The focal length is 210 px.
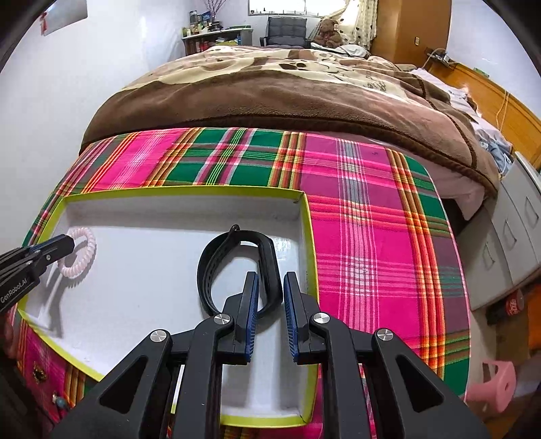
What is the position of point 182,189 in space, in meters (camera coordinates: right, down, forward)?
(-0.069, -0.030, 0.155)

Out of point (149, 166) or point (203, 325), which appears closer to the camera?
point (203, 325)

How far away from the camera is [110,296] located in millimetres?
129

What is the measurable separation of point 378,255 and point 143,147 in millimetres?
327

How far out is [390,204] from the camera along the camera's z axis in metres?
0.18

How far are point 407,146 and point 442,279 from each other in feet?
1.56

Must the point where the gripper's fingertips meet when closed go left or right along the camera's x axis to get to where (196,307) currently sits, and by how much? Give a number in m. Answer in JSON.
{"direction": "left", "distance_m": 0.051}

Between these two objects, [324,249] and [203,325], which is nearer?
[203,325]

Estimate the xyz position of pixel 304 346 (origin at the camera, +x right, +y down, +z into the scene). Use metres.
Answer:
(0.013, 0.043, 0.064)

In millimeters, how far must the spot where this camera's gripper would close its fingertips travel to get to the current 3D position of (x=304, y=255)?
29

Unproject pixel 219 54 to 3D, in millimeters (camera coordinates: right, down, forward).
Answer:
(-284, -991, 861)

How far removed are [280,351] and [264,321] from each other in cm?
2.3

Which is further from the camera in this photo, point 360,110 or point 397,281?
point 360,110

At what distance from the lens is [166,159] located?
0.23m

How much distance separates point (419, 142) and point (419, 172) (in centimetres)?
36.1

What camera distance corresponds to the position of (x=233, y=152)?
23.1 cm

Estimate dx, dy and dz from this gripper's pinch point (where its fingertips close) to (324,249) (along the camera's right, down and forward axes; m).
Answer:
(0.042, -0.019, 0.029)

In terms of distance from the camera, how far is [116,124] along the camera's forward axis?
0.51 meters

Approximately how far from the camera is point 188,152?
0.23m

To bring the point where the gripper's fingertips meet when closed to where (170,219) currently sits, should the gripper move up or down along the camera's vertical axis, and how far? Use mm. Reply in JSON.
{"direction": "up", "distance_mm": 43}

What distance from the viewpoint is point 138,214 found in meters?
0.17

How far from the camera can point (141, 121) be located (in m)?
0.50

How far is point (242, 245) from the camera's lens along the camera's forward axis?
0.518 ft

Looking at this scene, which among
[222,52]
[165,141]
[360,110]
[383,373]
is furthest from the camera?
[222,52]

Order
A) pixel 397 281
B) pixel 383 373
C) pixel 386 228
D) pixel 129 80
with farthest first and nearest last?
pixel 129 80 > pixel 386 228 > pixel 397 281 > pixel 383 373

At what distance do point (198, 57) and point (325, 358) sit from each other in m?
1.25

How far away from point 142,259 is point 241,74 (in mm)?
685
